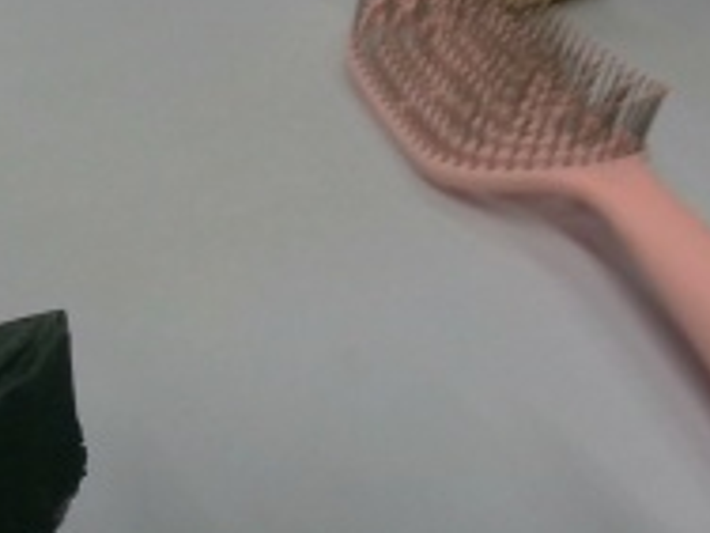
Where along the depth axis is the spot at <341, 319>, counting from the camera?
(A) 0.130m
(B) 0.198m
(B)
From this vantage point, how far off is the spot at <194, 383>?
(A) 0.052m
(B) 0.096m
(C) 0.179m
(C)
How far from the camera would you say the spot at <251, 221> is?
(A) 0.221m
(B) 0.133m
(A)
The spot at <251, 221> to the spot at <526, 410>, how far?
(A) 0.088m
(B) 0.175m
(A)
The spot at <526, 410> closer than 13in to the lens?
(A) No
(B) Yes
(B)
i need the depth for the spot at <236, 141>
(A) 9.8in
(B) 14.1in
(A)
